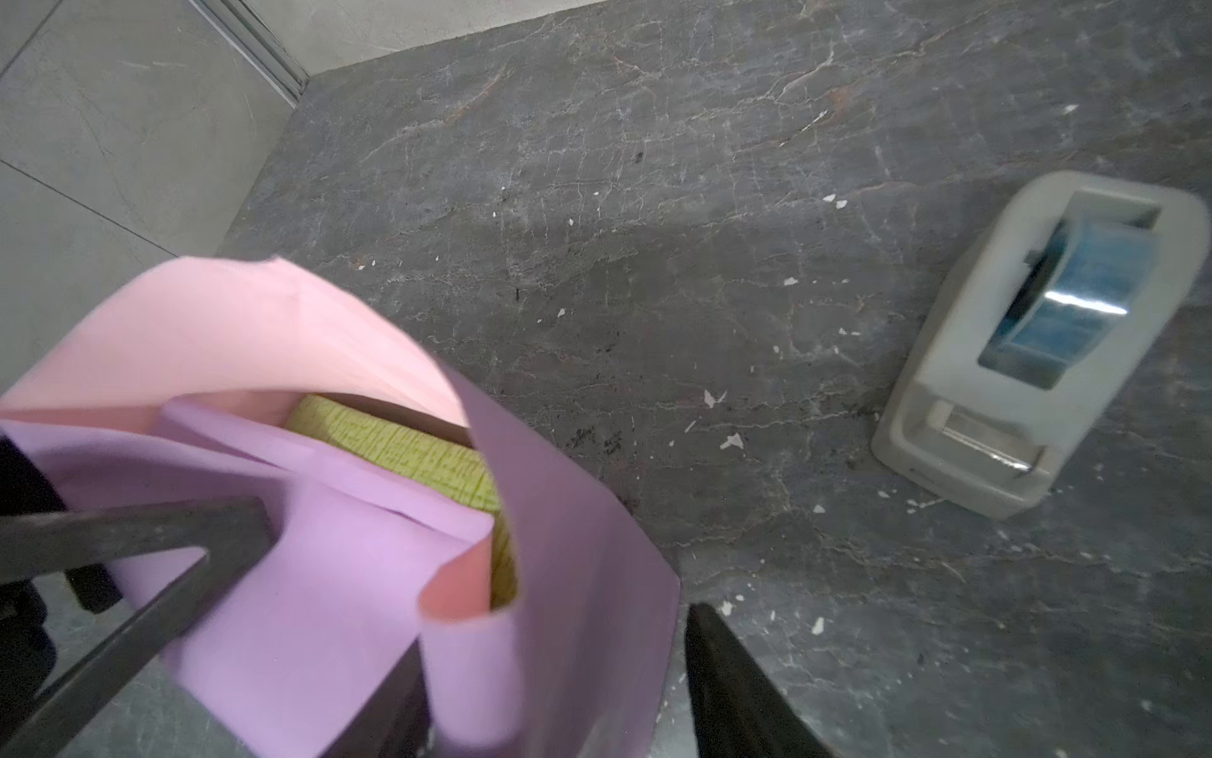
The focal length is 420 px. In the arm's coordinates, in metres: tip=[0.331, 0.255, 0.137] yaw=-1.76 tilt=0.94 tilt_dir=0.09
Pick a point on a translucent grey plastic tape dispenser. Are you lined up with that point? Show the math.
Translucent grey plastic tape dispenser: pixel (1067, 288)
Where the gripper would land if lowered vertically: (671, 601)
Offset right in the image ≈ 0.147 m
Offset up in the image ≈ 0.089 m
Image right, in the arm's axes = (cos(yaw), sin(yaw)) = (cos(-1.76), sin(-1.76)) = (-0.188, -0.982)
Image up, in the arm's axes = (-sin(yaw), cos(yaw)) = (0.982, -0.188)
Move = offset right × image right + offset up × image up = 0.147 × (-0.188, -0.982) + 0.089 × (0.982, -0.188) = (0.060, -0.161) m
Target = tip + move = (0.331, 0.255) + (0.060, -0.161) = (0.391, 0.094) m
Distance to move = √(0.060² + (-0.161)²) = 0.172 m
Lined up (within 0.02 m)? 0.172 ≥ 0.02, so no
